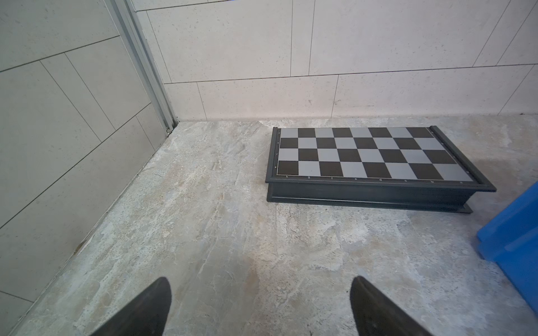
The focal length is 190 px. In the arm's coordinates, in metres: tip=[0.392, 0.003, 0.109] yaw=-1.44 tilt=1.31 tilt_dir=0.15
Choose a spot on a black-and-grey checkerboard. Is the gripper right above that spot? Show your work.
Black-and-grey checkerboard: at (400, 153)
Spot straight below the gripper: (273, 329)
Gap right in the picture ≈ 0.178 m
Gap up in the picture ≈ 0.163 m
Picture right, in the arm's axes = (cos(yaw), sin(yaw)) = (cos(-1.44), sin(-1.44)) = (0.130, -0.991)
Picture up, in the arm's axes = (-sin(yaw), cos(yaw)) = (0.991, 0.130)
Move = gap right * picture right + gap up * picture up = 0.178 * (0.130, -0.991) + 0.163 * (0.991, 0.130) = (0.185, -0.155) m
Target = tip + move = (0.392, 0.003) + (0.185, -0.155) = (0.577, -0.152) m
Distance to move = sqrt(0.185^2 + (-0.155)^2) = 0.241 m
Lined up (within 0.02 m)? 0.241 >= 0.02, so no
